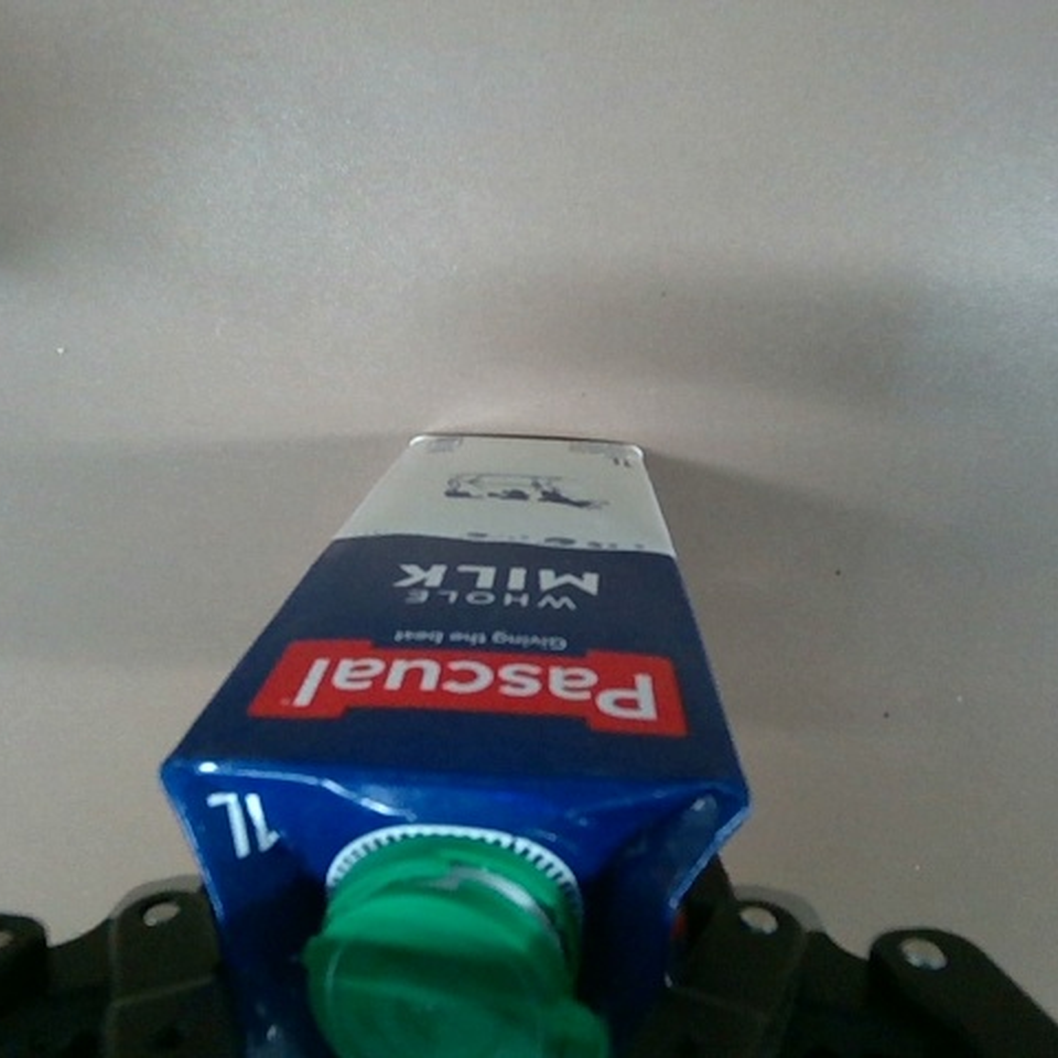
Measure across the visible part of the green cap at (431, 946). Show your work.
Physical size ≈ 3.3 cm
Edge pixels: (307, 946), (578, 946)
Size in pixels = 578 − 307 = 271 px
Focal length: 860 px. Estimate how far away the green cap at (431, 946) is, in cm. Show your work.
Distance = focal length × physical size ÷ size in pixels = 860 × 3.3 ÷ 271 = 10.5 cm
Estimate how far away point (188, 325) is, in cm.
26.6
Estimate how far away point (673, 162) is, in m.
0.249
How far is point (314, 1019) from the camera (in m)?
0.111
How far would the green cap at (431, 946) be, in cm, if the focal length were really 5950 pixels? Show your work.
Distance = focal length × physical size ÷ size in pixels = 5950 × 3.3 ÷ 271 = 72.5 cm
